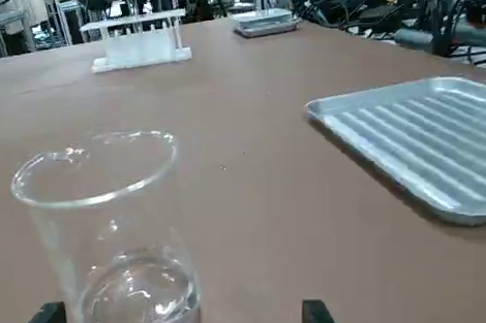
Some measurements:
Prompt: What's the range from the camera to the ribbed tray seen at (455, 139)?
Response: 36.3 centimetres.

Prompt: How far left/right must the TCP travel to sit in line with the ribbed tray seen at (455, 139)?
Response: 23.2 centimetres right.

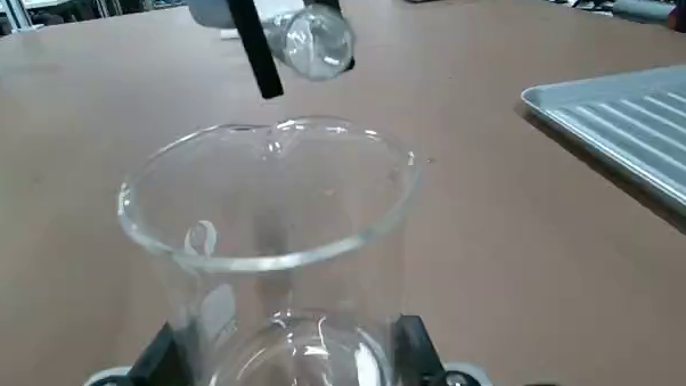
Prompt: What's the range from the camera to the ribbed tray seen at (629, 115)?
Response: 33.7 centimetres.

Prompt: How far left/right must the TCP travel to sit in line with the ribbed tray seen at (629, 115)?
Response: 24.4 centimetres right.

